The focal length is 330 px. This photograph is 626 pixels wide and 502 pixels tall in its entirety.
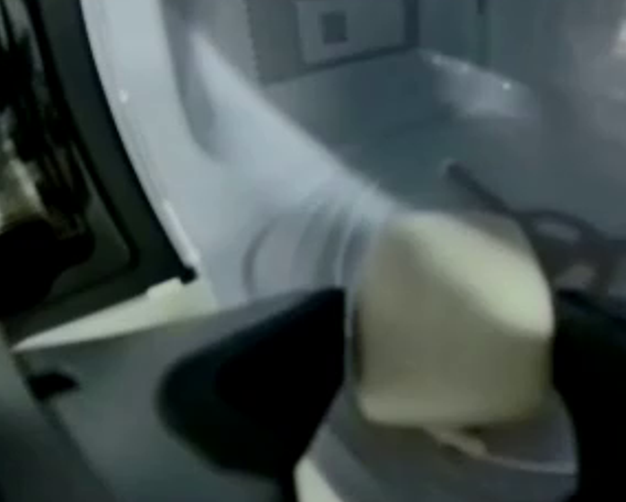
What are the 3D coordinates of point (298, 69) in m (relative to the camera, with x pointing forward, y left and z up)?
(0.186, 0.014, 0.107)

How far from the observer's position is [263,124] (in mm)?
193

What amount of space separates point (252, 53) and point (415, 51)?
129 mm

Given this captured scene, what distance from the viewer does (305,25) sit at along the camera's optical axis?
0.171 m

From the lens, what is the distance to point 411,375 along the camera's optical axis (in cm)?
9.1

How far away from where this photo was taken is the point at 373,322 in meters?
0.098

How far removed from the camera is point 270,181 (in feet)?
0.680

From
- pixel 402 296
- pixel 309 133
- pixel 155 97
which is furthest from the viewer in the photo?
pixel 309 133

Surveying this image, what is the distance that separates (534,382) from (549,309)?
20 mm

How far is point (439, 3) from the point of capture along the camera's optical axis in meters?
0.192

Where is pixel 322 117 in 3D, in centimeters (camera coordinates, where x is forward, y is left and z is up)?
(20.9, -0.3, 8.5)

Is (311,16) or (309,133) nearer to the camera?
(311,16)

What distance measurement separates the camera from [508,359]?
80 mm

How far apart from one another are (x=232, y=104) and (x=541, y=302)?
0.174m

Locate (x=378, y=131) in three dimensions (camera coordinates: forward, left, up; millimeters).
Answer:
(227, -44, 85)

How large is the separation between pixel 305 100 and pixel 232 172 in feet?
0.206

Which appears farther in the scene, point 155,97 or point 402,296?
point 155,97

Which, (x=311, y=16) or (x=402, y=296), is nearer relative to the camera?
(x=402, y=296)

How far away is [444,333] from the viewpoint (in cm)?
8.8

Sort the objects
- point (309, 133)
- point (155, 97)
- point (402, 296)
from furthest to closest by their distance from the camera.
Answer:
1. point (309, 133)
2. point (155, 97)
3. point (402, 296)

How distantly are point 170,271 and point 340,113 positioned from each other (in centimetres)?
15.1

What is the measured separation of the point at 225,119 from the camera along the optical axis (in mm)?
181

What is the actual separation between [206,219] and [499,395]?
17.5cm
